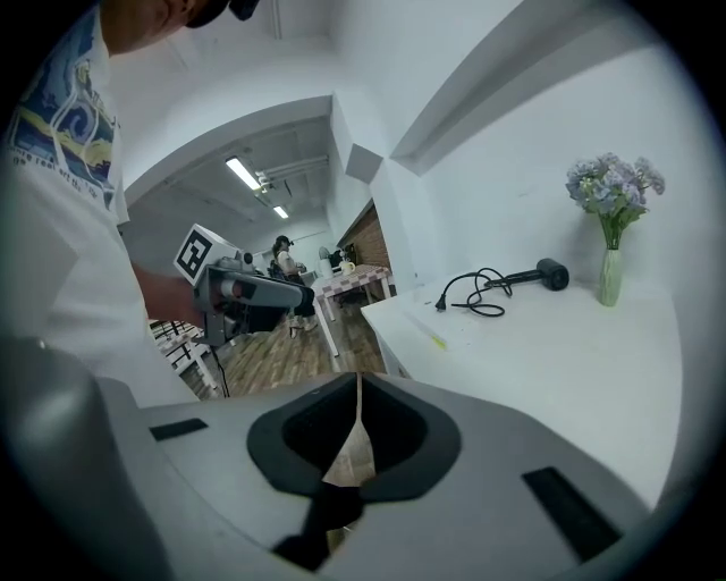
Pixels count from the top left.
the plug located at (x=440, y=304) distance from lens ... 40.8 cm
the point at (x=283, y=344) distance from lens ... 251.5 cm
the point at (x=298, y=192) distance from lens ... 453.2 cm
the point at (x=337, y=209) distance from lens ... 367.0 cm
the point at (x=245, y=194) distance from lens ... 363.9 cm
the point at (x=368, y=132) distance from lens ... 87.3 cm
